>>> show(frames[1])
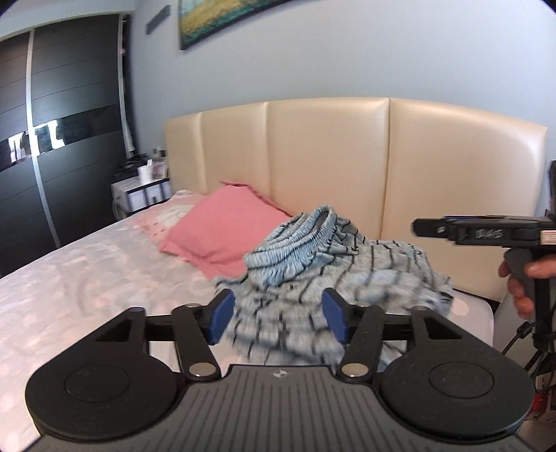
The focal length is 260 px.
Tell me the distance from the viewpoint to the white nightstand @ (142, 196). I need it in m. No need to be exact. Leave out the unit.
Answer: 1.50
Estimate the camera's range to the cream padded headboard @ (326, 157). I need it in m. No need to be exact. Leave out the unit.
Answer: 0.79
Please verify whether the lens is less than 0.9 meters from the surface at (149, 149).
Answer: no
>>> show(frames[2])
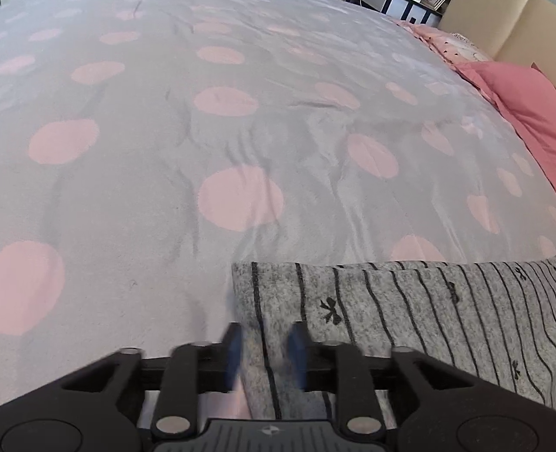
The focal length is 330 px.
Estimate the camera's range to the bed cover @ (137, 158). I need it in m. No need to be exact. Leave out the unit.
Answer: 0.26
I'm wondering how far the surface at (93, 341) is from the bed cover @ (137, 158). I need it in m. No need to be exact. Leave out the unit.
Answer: 0.16
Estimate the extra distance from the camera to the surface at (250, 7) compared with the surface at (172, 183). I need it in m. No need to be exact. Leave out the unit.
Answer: 0.43
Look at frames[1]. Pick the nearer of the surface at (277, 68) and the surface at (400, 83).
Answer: surface at (400, 83)
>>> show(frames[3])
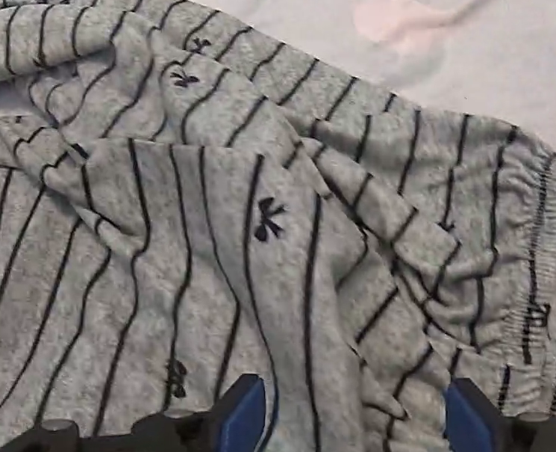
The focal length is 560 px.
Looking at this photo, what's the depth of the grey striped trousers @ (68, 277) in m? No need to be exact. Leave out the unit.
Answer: 0.26
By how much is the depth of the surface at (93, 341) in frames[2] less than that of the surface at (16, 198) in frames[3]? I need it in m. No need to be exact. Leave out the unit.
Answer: 0.12
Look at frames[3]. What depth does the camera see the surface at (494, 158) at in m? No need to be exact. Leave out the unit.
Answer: 0.27
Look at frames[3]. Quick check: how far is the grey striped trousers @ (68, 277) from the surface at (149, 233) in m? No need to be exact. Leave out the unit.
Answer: 0.05
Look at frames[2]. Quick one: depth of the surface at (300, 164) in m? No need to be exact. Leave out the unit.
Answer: 0.31
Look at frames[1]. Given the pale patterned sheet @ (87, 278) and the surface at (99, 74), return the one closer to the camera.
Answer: pale patterned sheet @ (87, 278)
